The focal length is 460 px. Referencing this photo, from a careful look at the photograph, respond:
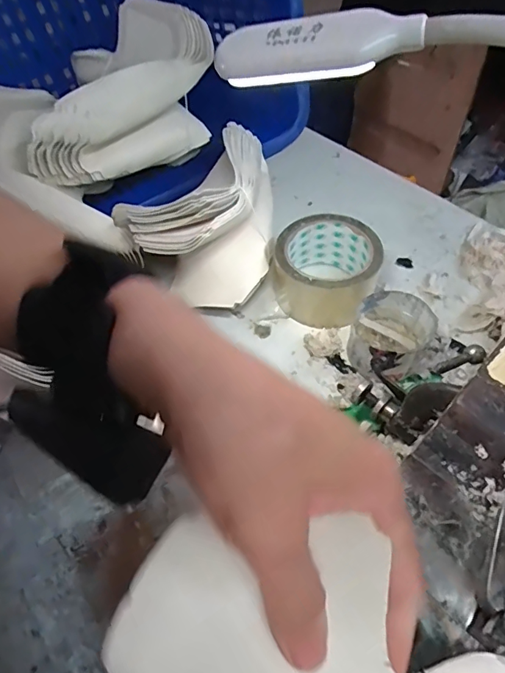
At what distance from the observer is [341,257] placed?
0.490 metres

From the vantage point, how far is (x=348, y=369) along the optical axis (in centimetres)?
42.6

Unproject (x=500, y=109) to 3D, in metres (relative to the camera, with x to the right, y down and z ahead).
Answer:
(0.770, -0.705, 1.430)

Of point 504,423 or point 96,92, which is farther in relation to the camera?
point 96,92

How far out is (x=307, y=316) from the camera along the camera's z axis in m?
0.457

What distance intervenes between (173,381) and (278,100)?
528mm

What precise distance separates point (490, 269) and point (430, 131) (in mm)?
1220

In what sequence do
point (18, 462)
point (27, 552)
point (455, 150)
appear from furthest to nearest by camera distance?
point (455, 150)
point (18, 462)
point (27, 552)

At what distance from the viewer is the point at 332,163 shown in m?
0.611

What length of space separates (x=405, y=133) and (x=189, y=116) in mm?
1267

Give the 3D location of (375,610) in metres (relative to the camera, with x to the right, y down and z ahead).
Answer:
(0.042, 0.094, 0.158)

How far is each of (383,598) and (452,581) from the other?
0.213 ft

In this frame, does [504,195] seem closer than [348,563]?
No

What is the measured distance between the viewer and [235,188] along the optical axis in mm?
413

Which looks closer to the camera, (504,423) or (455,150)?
(504,423)

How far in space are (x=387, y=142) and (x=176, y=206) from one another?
4.696 feet

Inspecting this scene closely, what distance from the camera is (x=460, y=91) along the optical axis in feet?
4.405

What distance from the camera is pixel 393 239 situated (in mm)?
530

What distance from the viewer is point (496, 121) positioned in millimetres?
1454

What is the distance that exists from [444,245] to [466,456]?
1.102 ft

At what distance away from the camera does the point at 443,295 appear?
18.54 inches

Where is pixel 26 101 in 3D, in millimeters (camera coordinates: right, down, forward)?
(-225, -234, 458)

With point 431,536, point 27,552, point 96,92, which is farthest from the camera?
point 96,92
